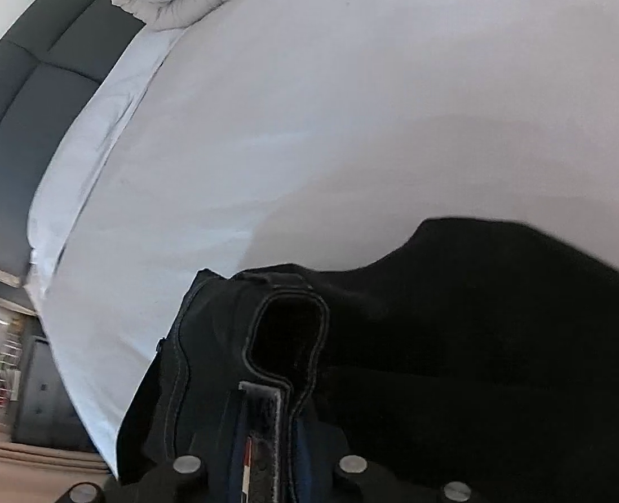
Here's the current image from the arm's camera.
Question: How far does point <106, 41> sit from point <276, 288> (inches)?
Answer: It's about 58.8 in.

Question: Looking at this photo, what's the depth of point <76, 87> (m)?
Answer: Maybe 1.019 m.

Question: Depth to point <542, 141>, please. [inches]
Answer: Roughly 5.3 in from the viewpoint.

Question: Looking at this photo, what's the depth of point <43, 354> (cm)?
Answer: 90.5 cm.

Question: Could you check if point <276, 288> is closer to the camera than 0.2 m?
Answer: Yes

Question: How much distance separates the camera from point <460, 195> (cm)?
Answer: About 15.3 cm.

